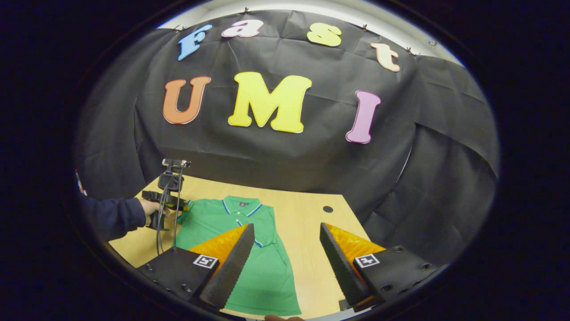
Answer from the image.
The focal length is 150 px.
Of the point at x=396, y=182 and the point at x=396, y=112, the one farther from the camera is the point at x=396, y=182.
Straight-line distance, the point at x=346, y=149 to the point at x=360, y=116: 208 millimetres.
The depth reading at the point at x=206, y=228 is 421 millimetres.
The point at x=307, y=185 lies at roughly 782 millimetres from the camera.
